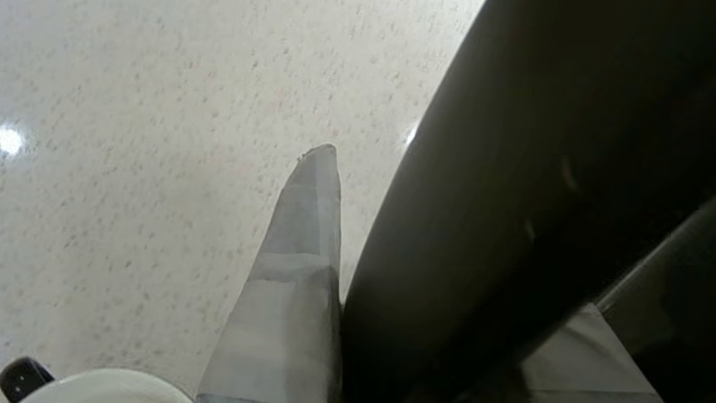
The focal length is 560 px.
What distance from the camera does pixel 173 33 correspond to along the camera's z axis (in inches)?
17.61

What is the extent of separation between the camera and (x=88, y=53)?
16.68 inches

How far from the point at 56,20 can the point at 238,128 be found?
0.594 feet

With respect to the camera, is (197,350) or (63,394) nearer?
(63,394)

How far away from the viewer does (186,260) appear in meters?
0.349

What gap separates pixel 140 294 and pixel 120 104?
0.497 feet

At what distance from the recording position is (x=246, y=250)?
1.178 feet

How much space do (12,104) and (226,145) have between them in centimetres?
15.6

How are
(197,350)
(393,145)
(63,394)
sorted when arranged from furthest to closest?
1. (393,145)
2. (197,350)
3. (63,394)

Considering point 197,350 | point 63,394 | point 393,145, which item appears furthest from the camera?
point 393,145

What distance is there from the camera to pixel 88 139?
1.260ft

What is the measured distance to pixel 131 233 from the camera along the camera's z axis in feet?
1.159

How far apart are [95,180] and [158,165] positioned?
0.042m

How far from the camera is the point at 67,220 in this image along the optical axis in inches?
13.80

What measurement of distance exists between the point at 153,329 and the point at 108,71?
209 mm

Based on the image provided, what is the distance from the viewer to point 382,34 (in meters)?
0.480

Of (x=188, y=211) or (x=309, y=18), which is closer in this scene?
(x=188, y=211)

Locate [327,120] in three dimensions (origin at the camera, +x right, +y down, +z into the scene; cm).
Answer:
(-2.4, -6.1, 42.4)

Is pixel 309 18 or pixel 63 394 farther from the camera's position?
pixel 309 18

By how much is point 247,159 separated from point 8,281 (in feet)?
0.547

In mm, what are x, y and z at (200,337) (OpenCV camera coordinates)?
(-93, 79, 326)

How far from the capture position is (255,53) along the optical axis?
0.448m

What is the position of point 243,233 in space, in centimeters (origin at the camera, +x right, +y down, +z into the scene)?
(-7.5, 2.1, 36.5)
